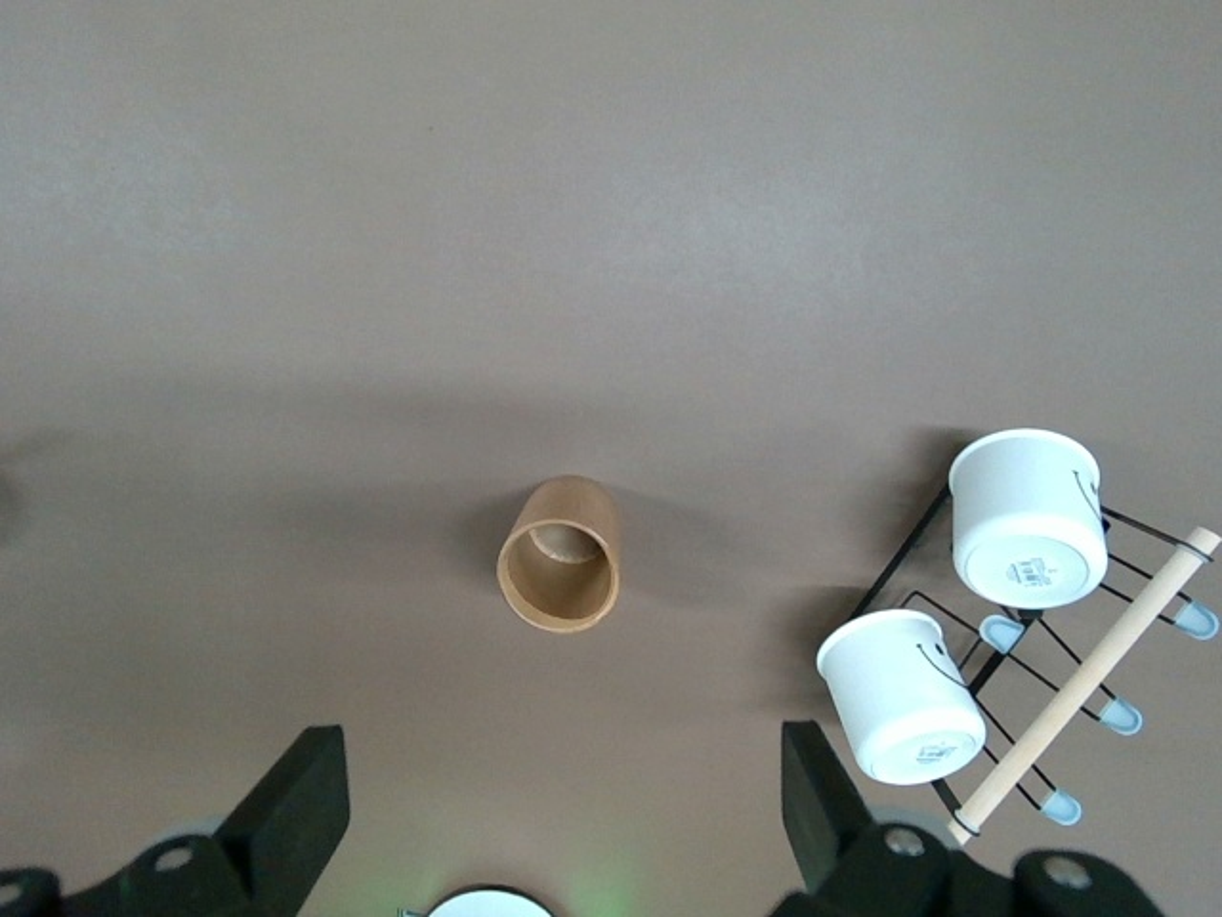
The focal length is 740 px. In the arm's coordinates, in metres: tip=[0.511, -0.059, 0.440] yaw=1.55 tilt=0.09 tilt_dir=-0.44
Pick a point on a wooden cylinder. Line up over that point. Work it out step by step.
Wooden cylinder: at (558, 564)
Spot straight below the gripper: (617, 426)
Offset right in the image ≈ -0.047 m
Offset up in the image ≈ -0.105 m
Image right, in the arm's axes = (cos(yaw), sin(yaw)) = (cos(1.55), sin(1.55)) = (0.021, 1.000)
Image up, in the arm's axes = (-sin(yaw), cos(yaw)) = (-1.000, 0.021)
Move = offset right · image right + offset up · image up = -0.047 · (0.021, 1.000) + (-0.105) · (-1.000, 0.021) = (0.104, -0.049) m
New position = tip + move = (0.511, -0.059) + (0.104, -0.049) = (0.615, -0.108) m
Distance to move = √(0.104² + (-0.049)²) = 0.115 m
Lined up before the move (within 0.02 m)? 0.115 ≥ 0.02, so no
